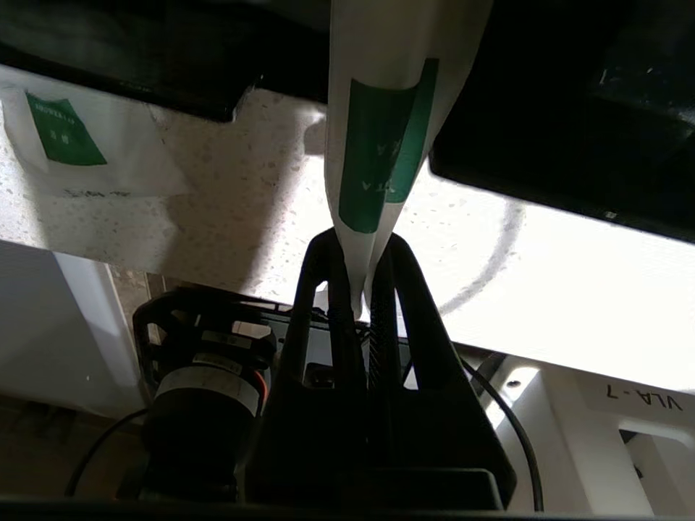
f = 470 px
How much is the distance from the counter located at (232, 195) to the spot at (663, 295)? Use cm. Return JSON. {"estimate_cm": 19.6}
How far would I have to move to get from the spot at (577, 132) to the spot at (621, 193) in a straight line? Use cm. Return JSON. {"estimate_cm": 2.0}
does the counter located at (232, 195) exceed 30 cm in distance from the camera
Return JSON. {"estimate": false}
Distance from camera to the spot at (663, 295): does it exceed 50 cm? Return JSON. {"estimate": false}
The spot at (596, 337) and the spot at (622, 458): which is further from the camera? Return JSON. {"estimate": "spot at (622, 458)"}
